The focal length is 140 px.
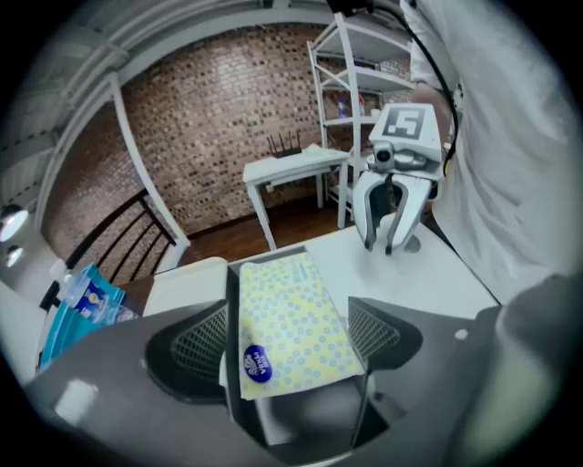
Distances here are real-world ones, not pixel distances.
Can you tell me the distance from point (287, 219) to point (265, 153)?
854 mm

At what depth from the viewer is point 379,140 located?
14.4cm

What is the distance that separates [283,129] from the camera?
1365mm

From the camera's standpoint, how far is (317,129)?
144.6 cm

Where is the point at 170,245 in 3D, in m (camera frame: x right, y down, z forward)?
(-1.807, 0.198, 1.658)

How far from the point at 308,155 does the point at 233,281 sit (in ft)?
3.966

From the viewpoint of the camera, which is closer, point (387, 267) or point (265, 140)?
point (387, 267)

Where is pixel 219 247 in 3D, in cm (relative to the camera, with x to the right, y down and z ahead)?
(-90.7, 19.1, 161.5)

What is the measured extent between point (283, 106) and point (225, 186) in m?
1.172

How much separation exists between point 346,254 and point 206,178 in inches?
71.26

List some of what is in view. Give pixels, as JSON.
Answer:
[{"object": "tissue pack", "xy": [292, 319]}, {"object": "blue sticker", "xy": [257, 362]}]

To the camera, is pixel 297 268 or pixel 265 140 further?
pixel 265 140

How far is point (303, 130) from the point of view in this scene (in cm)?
142.4

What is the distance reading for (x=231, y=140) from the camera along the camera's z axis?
1.293 meters

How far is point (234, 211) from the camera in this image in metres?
1.810

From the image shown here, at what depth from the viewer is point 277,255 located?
0.223 m

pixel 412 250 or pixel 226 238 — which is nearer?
pixel 412 250

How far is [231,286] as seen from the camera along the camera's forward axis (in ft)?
0.610
